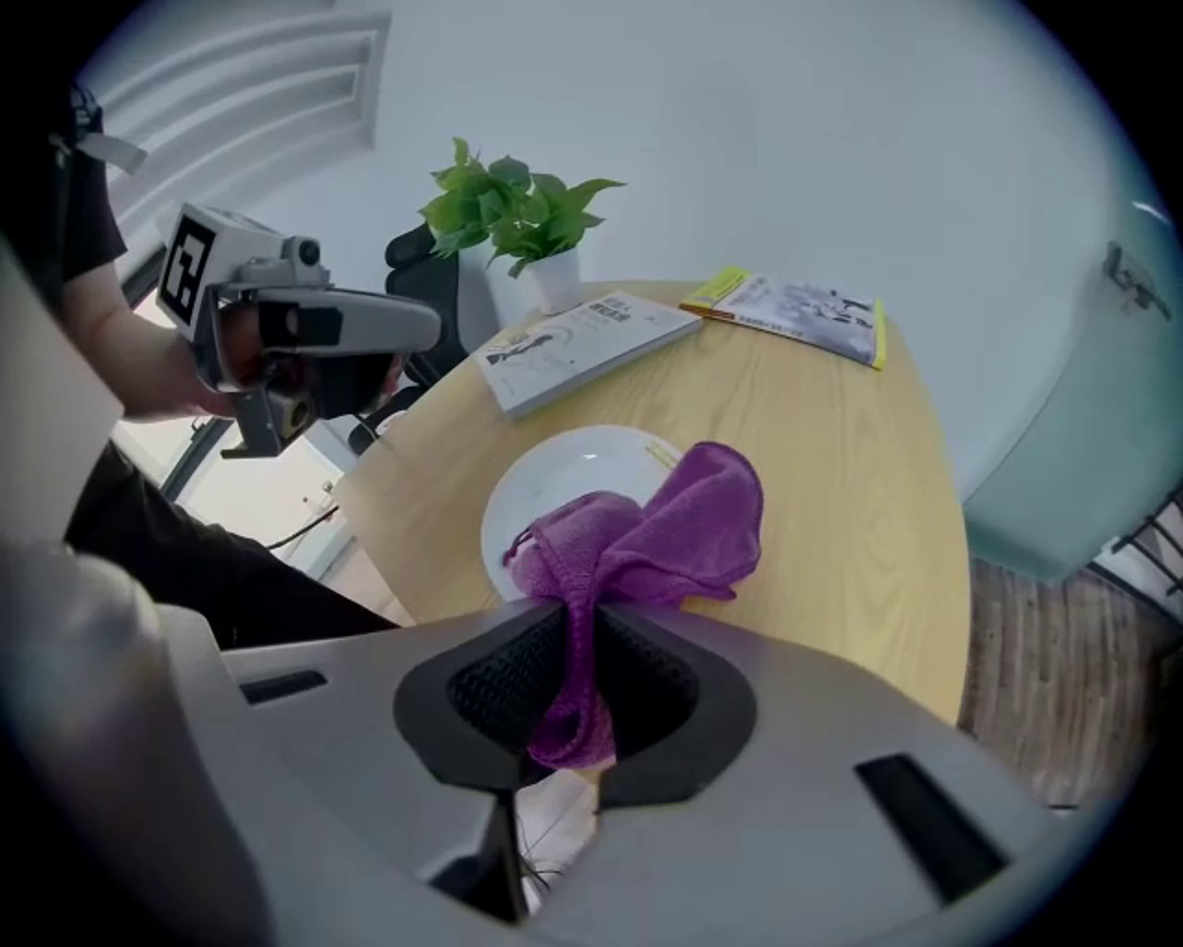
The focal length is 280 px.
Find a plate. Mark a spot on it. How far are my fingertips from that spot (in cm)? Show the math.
Where the fingertips would meet: pixel (571, 597), depth ≈ 10.7 cm
Plate: pixel (555, 479), depth ≈ 21.7 cm
Forward = object depth - fingertip depth = 21.7 - 10.7 = 11.0 cm
Right of the fingertips ≈ -1.9 cm
Down from the fingertips ≈ -4.2 cm
Total distance = √(forward² + right² + down²) = √(11.0² + (-1.9)² + (-4.2)²) = 11.9 cm
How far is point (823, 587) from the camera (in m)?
0.125
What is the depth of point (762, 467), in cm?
18.3
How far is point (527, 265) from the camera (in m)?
0.370
